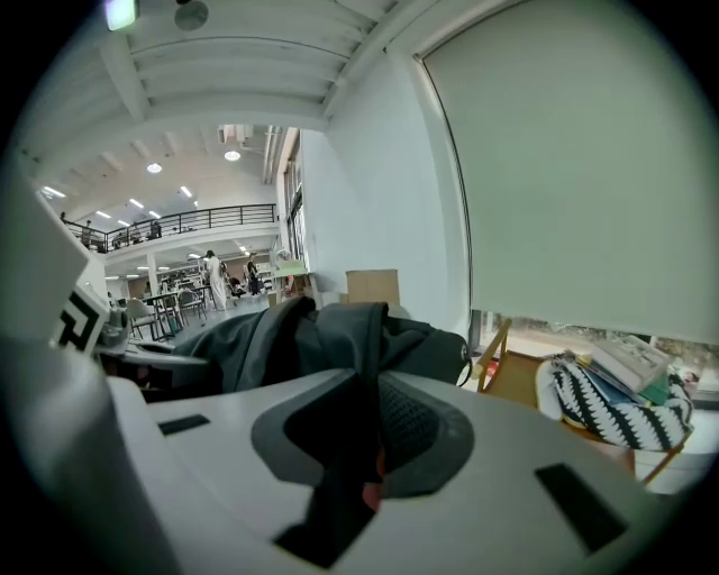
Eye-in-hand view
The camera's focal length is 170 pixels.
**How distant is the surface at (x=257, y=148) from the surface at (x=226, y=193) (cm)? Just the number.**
184

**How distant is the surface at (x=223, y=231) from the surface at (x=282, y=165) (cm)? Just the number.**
317

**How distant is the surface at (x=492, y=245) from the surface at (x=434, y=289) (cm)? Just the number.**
37

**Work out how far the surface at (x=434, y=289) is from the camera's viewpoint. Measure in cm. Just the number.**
82

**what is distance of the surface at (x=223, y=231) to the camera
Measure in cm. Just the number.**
495

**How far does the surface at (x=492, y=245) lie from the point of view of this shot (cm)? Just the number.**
71

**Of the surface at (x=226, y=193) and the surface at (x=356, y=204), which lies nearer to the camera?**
surface at (x=356, y=204)

